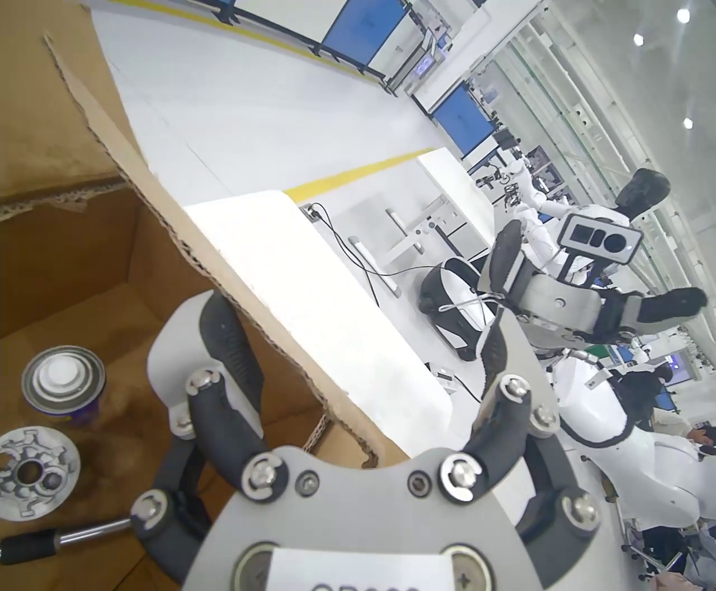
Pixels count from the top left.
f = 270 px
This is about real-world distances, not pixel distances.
Distance from the point at x=533, y=301 to the point at x=606, y=69? No need to be exact. Tell me briefly.
=> Close to 7.9 meters.
Which sits further from the lens, the point at x=606, y=69 or the point at x=477, y=322? Tell me briefly.
=> The point at x=606, y=69 is deeper.
Which is nearer to the camera, would you say: the point at x=378, y=189 or the point at x=469, y=403? Tell me briefly.
=> The point at x=469, y=403 is closer.
